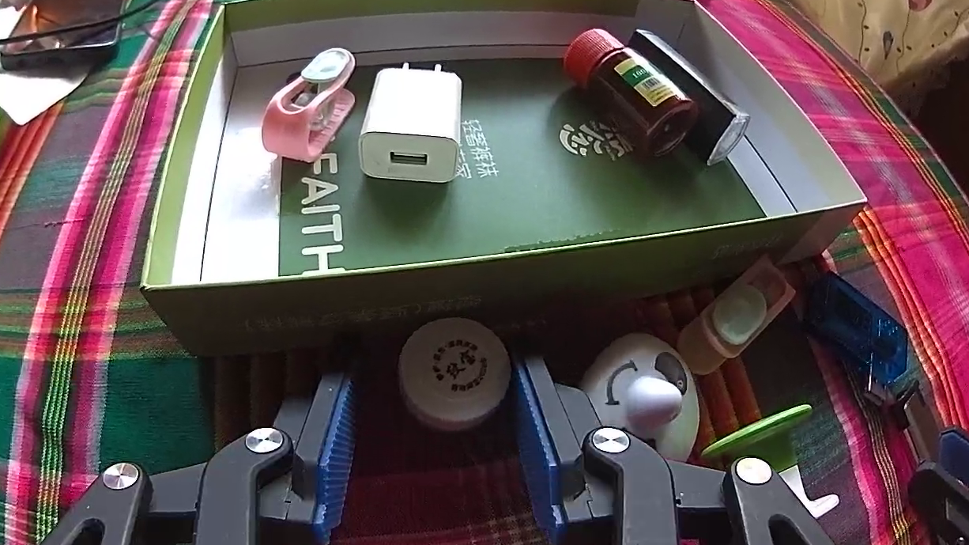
[request] Were the wrist camera rolled upside down about its lens axis, would the red-capped bottle at [648, 107] show up to the right or left of the pink clip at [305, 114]?
[reply] Left.
[request] Looking from the camera, where would a wedge on the red-capped bottle at [648, 107] stop it from drifting sideways into the pink clip, left or right?
[reply] Left.
